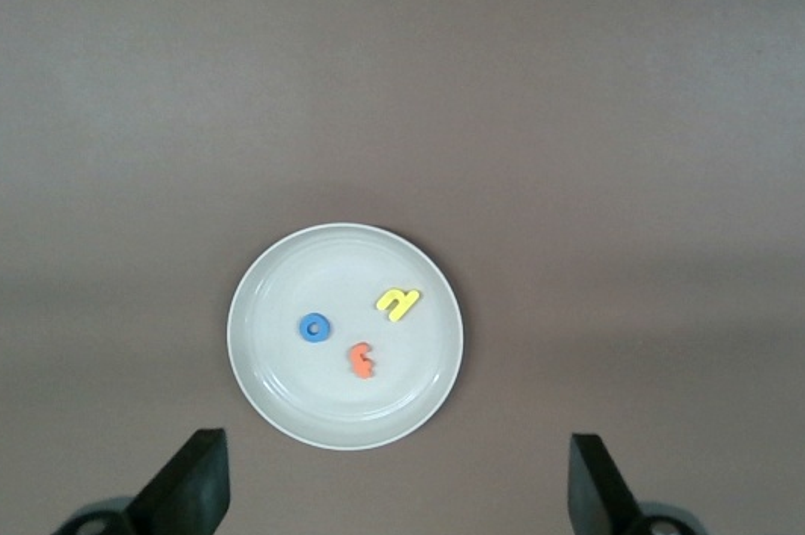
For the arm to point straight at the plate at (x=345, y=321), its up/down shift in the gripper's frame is 57 millimetres down.
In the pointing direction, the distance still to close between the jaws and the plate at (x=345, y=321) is 343 millimetres.
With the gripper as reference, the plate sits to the left.
